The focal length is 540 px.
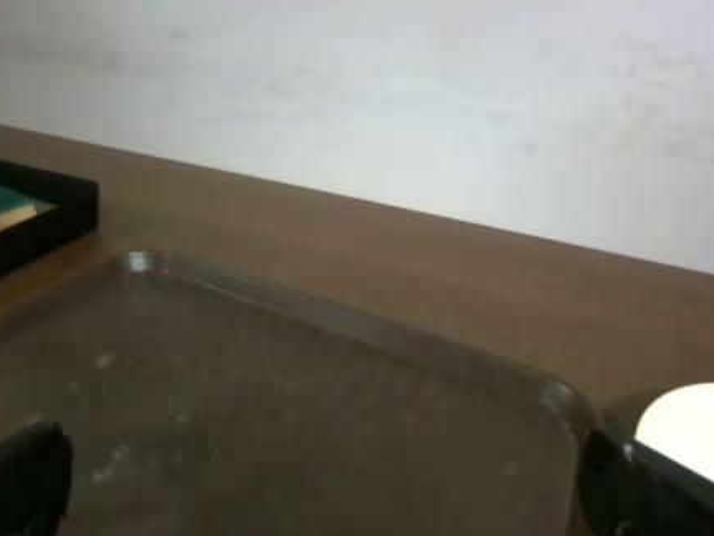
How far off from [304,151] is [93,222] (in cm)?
27.1

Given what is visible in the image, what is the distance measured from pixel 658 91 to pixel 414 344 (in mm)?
346

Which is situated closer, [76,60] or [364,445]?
[364,445]

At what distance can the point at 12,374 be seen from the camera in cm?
34.9

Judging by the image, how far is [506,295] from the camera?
50.1 centimetres

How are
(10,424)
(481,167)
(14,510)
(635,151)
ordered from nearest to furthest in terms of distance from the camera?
(14,510) < (10,424) < (635,151) < (481,167)

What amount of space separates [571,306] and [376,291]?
0.573ft

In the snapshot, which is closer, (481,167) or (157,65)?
(481,167)

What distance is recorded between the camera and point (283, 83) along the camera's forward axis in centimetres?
65.0

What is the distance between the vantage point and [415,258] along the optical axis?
1.800ft

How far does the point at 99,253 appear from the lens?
506 mm

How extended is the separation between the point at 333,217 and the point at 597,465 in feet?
1.785

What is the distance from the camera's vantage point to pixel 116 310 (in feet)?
1.390

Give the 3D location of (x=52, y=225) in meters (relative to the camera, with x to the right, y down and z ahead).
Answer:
(-0.290, -0.040, 0.489)

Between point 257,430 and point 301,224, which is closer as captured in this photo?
point 257,430

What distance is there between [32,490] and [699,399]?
14.74 inches

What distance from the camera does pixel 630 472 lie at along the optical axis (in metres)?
0.083

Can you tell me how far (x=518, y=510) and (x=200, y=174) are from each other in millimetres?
575

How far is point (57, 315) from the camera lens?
1.355 feet

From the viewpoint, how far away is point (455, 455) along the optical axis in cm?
32.5

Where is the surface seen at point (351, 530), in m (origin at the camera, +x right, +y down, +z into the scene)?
(-0.003, 0.133, 0.276)

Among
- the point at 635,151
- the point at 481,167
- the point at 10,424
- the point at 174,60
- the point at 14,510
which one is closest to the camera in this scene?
the point at 14,510

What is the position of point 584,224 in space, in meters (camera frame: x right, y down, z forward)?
(0.246, -0.048, 0.597)
